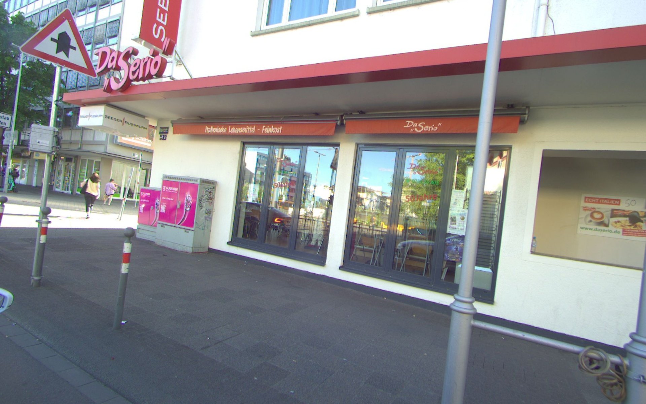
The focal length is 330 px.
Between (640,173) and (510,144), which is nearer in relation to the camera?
(510,144)

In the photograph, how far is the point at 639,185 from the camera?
233 inches

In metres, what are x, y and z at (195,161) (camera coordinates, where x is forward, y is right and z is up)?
(8.67, -3.36, 1.24)

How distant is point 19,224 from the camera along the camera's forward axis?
30.0 ft

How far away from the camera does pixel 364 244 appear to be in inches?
327

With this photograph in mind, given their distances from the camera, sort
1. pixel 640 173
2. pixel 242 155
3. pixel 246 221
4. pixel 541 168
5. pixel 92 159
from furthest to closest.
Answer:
pixel 92 159
pixel 246 221
pixel 242 155
pixel 640 173
pixel 541 168

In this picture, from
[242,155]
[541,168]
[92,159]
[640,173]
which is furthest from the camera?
[92,159]

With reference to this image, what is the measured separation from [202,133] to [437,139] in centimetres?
544

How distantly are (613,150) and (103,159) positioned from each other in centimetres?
2832

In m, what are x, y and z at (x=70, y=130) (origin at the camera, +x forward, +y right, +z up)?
(27.28, -20.86, 6.37)

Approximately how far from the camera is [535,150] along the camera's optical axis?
16.3 ft

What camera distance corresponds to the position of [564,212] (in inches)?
254

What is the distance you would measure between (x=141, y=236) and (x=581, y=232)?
10.2 meters

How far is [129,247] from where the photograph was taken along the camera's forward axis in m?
7.73

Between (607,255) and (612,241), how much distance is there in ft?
0.85

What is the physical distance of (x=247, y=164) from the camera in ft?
26.8

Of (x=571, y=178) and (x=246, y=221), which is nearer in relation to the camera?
(x=571, y=178)

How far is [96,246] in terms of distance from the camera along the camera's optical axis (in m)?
7.36

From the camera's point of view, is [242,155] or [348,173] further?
[242,155]

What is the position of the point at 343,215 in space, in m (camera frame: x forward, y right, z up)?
(6.48, 0.37, -0.09)

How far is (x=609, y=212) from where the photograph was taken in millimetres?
6108

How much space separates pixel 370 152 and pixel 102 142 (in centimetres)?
2547

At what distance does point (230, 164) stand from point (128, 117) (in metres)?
3.46
